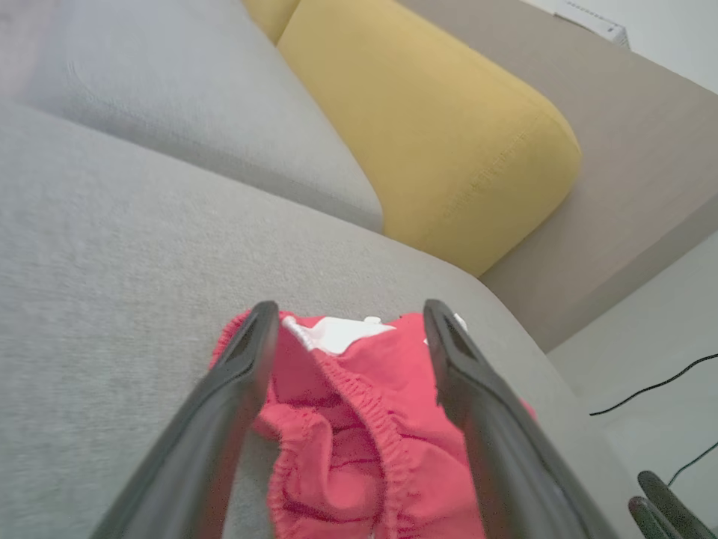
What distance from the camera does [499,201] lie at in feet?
2.41

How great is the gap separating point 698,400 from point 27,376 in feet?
3.70

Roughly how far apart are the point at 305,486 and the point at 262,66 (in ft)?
3.19

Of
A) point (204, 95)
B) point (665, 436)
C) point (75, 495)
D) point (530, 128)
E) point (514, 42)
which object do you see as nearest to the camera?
point (75, 495)

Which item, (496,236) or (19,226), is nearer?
(19,226)

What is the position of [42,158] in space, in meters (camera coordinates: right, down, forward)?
(-0.201, -0.071, 0.223)

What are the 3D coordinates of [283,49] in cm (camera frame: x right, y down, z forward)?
(-23.5, -68.8, 114.9)

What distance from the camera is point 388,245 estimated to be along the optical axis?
0.51 m

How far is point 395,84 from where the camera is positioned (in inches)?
31.83

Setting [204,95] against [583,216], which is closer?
[204,95]

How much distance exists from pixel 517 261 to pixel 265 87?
2.252 feet

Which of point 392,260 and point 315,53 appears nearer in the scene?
point 392,260

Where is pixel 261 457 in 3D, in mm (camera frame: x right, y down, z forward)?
(-47, 91, 171)

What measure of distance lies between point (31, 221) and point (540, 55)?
1.12m

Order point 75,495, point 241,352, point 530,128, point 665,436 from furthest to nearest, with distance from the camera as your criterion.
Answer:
1. point 665,436
2. point 530,128
3. point 75,495
4. point 241,352

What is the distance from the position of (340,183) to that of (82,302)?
0.56m

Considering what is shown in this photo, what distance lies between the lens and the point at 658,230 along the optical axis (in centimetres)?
72.1

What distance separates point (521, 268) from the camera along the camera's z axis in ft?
2.88

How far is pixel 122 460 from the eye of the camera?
0.445 ft

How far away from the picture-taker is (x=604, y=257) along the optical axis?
0.78 metres

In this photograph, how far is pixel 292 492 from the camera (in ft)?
0.44

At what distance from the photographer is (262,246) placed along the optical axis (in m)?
0.30

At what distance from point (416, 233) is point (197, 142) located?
447mm
